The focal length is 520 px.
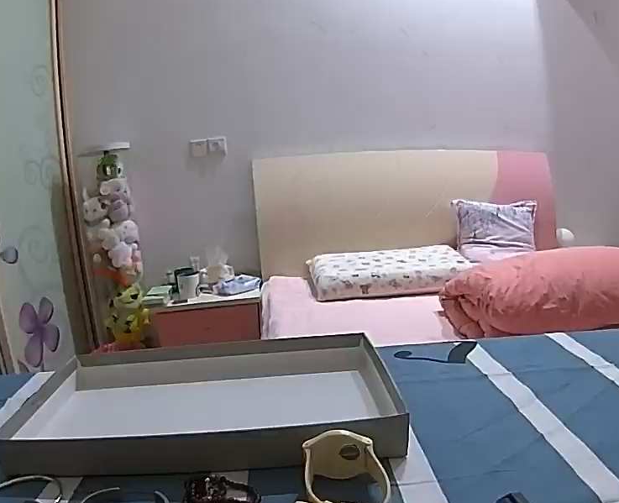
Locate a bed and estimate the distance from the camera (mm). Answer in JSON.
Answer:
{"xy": [359, 311], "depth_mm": 1849}

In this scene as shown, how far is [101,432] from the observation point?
0.414 meters

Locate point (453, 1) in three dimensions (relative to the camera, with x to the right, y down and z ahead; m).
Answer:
(0.740, -1.318, 2.390)

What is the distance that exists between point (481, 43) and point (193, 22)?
141.7 cm

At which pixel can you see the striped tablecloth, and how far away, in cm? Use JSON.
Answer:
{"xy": [569, 446], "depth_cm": 34.1}

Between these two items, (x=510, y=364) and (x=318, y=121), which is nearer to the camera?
(x=510, y=364)

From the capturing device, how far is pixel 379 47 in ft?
7.862

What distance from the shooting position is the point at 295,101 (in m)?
2.404

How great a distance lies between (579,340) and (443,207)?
1.905 metres

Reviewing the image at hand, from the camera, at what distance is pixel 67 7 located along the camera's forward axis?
224.2 cm

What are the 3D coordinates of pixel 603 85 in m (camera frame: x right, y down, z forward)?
(1.645, -1.014, 2.495)

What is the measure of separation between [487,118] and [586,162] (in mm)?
633

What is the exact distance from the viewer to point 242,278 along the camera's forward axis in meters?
2.322

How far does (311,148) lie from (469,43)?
999 millimetres

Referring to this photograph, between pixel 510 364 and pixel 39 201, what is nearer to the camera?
pixel 510 364

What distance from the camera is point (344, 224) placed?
94.91 inches

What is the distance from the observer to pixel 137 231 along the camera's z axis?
7.537 ft

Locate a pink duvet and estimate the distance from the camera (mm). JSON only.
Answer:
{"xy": [569, 292], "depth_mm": 1263}

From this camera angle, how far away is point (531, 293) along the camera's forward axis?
127.7 cm

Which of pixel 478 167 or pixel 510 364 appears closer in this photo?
pixel 510 364
